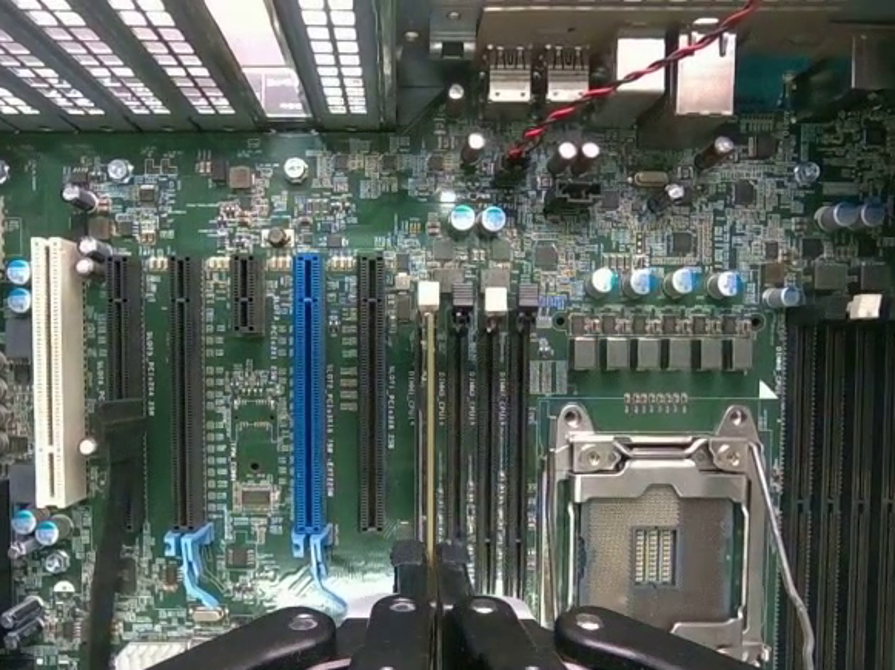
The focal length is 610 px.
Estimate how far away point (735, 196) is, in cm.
20.1
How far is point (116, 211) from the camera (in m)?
0.20
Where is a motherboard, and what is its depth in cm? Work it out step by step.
Location: (325, 350)
Edges: (4, 422), (786, 385)
Span in the image = √((786 − 4)² + (422 − 385)²) = 783 px
Real span ≈ 26.5 cm
Depth = focal length × real span ÷ span in the image = 610 × 26.5 ÷ 783 = 20.6 cm
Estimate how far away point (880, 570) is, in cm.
20.3
